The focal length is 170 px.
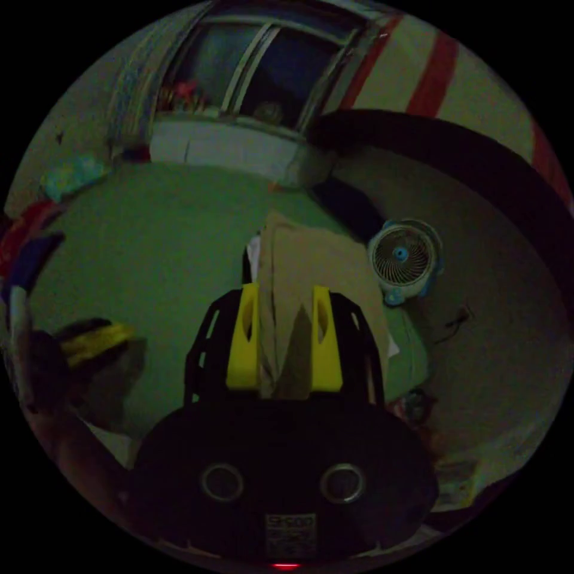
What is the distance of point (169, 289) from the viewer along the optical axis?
0.382 meters

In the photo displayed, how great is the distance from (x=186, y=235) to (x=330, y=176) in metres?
1.711

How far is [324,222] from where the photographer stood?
108.4 centimetres

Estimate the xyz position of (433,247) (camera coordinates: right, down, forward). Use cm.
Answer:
(62.5, -19.2, 54.9)

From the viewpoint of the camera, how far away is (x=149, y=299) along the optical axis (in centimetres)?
34.0

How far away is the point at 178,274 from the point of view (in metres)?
0.419

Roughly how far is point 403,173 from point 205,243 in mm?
1391

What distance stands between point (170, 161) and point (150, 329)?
1.737 metres

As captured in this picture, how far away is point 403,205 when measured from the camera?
0.940 metres

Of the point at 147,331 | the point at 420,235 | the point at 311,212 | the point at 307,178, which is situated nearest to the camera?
the point at 147,331

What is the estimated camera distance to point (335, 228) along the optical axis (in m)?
1.077

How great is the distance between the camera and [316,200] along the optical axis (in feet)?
4.616

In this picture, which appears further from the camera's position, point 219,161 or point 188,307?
point 219,161

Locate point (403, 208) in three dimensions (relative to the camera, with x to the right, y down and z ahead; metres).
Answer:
(0.823, -0.590, 0.941)

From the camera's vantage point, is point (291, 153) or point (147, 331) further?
point (291, 153)

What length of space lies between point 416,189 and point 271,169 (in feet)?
4.410

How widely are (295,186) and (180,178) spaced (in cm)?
107.7

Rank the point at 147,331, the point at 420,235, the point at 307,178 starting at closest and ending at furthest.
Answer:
the point at 147,331, the point at 420,235, the point at 307,178

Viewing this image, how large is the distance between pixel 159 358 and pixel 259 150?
1.824 metres

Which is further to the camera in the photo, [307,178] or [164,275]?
[307,178]

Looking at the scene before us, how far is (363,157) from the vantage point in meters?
1.175

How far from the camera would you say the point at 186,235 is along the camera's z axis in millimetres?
531

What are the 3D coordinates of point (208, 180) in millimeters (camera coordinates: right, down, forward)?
(-549, -769, 948)
